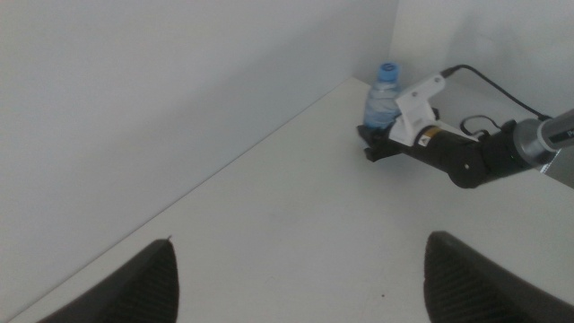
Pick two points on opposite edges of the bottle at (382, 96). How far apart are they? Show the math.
Physical size ≈ 11.0 cm
Endpoints: (380, 128), (386, 62)
Size in the image = √((386 - 380)² + (128 - 62)²) = 66 px
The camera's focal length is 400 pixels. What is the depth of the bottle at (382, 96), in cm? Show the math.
Depth = focal length × physical size / size in the image = 400 × 11.0 / 66 = 66.7 cm
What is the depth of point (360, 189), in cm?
68.5
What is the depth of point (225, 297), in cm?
57.1
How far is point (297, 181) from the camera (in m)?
0.705
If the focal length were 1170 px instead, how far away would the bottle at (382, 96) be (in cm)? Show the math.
Depth = focal length × physical size / size in the image = 1170 × 11.0 / 66 = 195.0 cm
